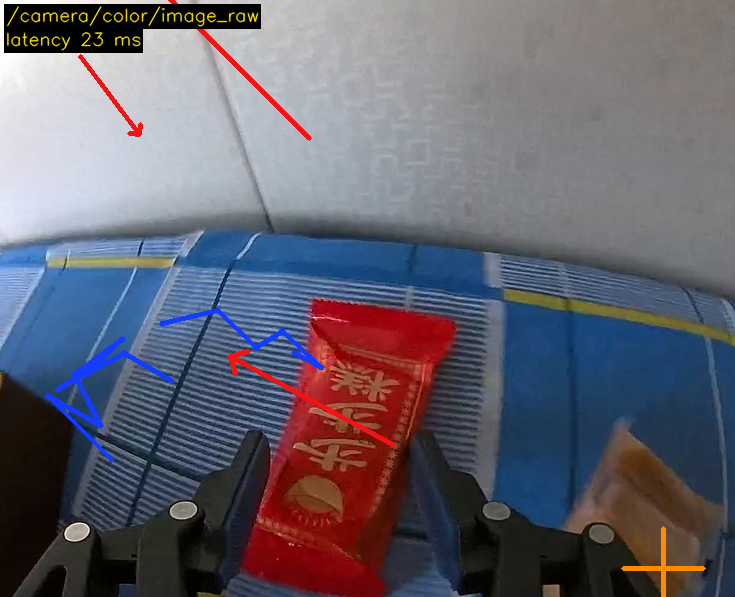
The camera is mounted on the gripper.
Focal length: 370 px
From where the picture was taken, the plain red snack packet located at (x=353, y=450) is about 11.4 cm away.
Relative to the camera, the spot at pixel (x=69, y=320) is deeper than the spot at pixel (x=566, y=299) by 2.4 cm.
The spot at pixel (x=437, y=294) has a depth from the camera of 16.9 cm.
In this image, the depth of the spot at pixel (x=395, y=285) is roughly 17.3 cm.
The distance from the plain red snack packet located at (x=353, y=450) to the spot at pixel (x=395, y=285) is 8.3 cm.
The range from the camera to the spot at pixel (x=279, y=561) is 9.8 cm.
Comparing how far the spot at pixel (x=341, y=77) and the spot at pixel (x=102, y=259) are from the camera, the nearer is the spot at pixel (x=341, y=77).
